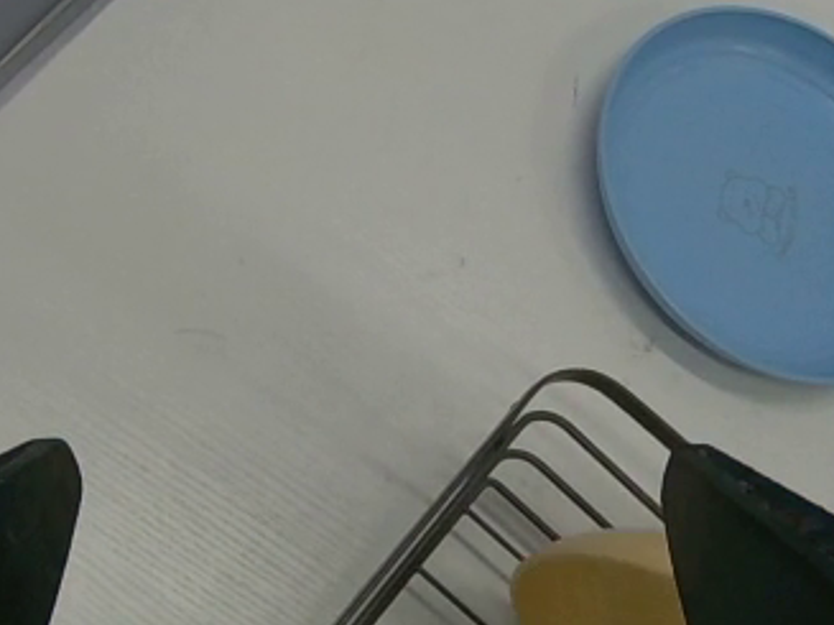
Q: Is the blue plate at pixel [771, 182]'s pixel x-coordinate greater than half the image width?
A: yes
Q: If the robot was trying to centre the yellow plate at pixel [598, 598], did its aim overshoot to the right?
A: no
